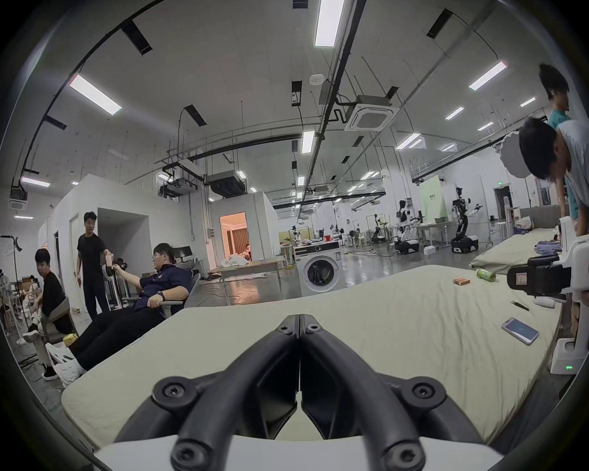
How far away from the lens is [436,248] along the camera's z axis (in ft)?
13.675

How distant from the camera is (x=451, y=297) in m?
0.604

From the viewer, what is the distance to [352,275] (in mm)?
3772

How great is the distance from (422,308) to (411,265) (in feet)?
11.123

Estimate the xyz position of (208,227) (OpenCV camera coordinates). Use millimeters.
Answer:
(-3465, -333, 6747)

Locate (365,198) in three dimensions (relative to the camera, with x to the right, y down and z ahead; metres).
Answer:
(3.488, -1.833, 8.313)

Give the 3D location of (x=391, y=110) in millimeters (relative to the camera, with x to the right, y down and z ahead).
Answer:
(2059, -2701, 2891)

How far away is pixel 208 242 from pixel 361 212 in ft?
23.058

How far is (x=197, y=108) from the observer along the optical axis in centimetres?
420.6

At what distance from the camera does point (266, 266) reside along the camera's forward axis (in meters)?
2.234

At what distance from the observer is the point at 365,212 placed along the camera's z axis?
8.324m

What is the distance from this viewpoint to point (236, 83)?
3670 mm

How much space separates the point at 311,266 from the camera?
2351 mm

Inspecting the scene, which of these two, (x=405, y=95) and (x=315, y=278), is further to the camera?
(x=405, y=95)

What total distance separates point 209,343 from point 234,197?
722.4cm

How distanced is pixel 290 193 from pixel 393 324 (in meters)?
8.606

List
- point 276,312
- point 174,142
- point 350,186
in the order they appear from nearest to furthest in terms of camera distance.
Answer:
point 276,312
point 174,142
point 350,186

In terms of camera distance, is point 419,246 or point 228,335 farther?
point 419,246

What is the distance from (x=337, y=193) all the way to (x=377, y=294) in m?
8.416

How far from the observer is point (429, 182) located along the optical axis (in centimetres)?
454.6

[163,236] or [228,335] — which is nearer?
[228,335]

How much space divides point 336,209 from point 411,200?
3.502 m

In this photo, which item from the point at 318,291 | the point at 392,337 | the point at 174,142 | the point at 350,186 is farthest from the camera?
the point at 350,186
